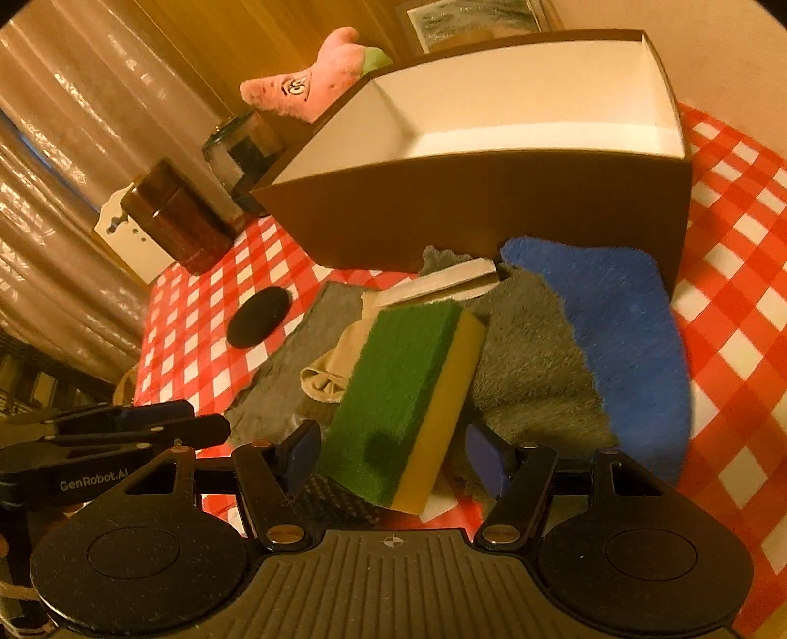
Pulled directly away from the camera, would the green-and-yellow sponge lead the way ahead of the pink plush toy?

No.

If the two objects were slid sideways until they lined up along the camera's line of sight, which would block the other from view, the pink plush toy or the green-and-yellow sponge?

The green-and-yellow sponge.

